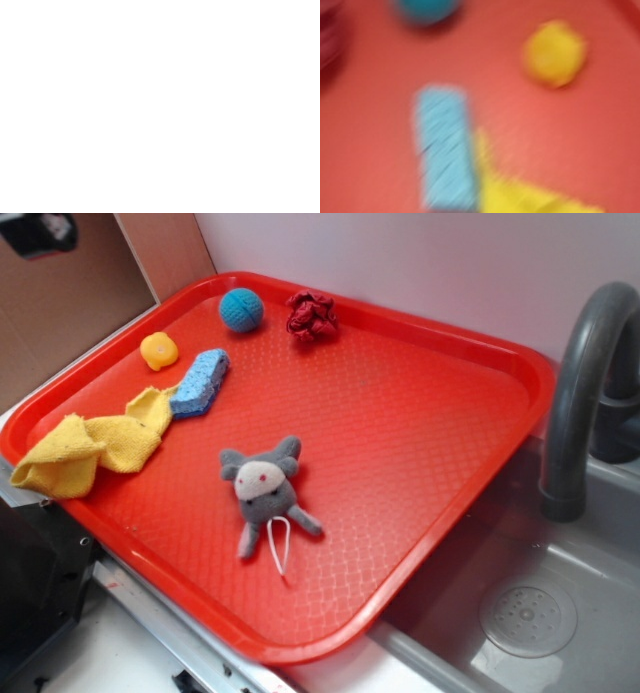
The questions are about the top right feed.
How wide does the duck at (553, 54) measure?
Approximately 0.034 meters
